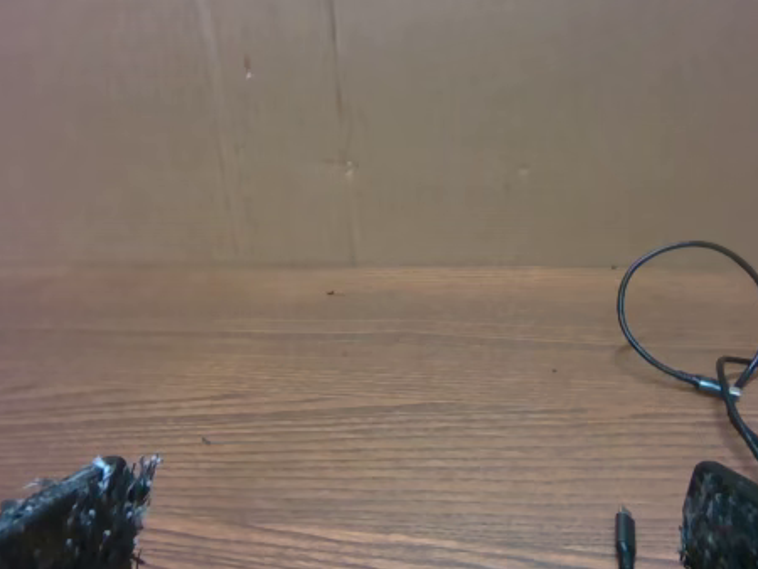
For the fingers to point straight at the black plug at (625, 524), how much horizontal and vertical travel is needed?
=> 11.3 centimetres right, then 17.6 centimetres down
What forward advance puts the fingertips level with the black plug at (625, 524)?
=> Approximately 15.0 centimetres
